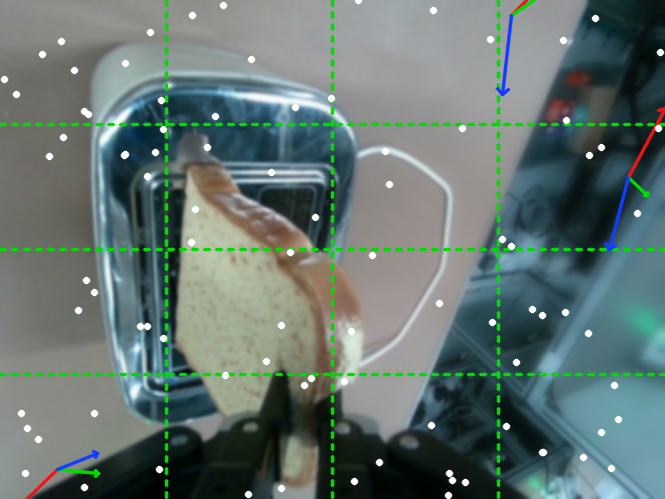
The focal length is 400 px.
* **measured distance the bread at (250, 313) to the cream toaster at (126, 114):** 113 mm
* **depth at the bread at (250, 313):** 158 mm
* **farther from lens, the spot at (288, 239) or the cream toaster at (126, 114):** the cream toaster at (126, 114)
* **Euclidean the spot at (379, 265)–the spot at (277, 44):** 323 mm
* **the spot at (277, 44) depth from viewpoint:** 370 mm
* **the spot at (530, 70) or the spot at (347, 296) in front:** the spot at (347, 296)
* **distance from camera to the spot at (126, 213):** 207 mm
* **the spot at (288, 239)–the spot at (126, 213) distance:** 112 mm
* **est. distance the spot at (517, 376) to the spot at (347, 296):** 1500 mm
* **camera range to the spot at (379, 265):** 583 mm
